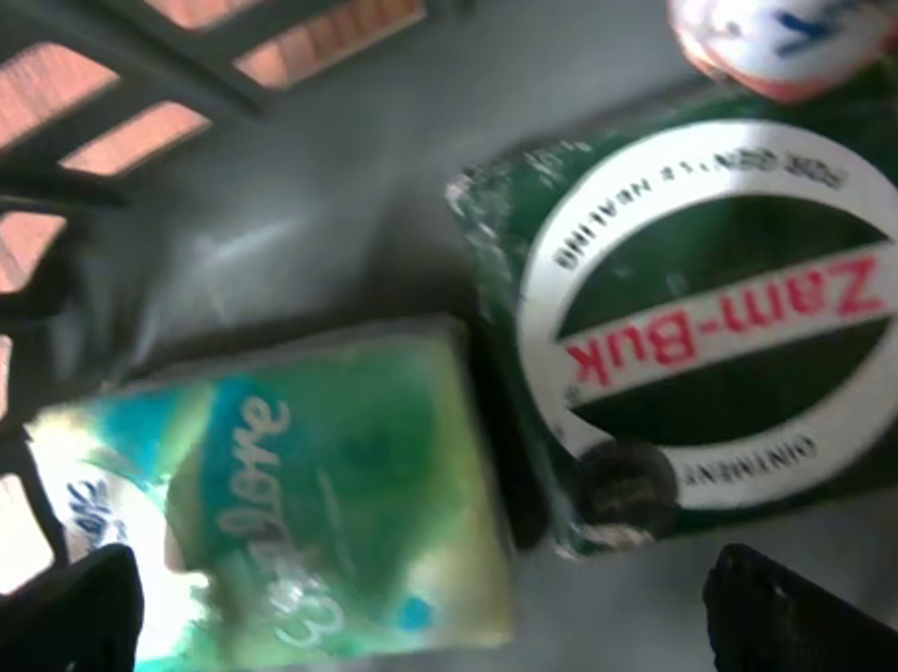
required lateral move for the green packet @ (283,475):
left
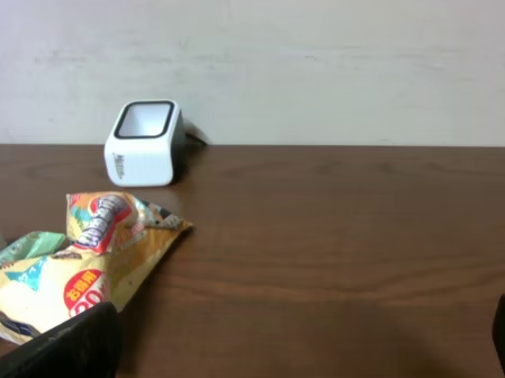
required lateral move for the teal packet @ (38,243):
left
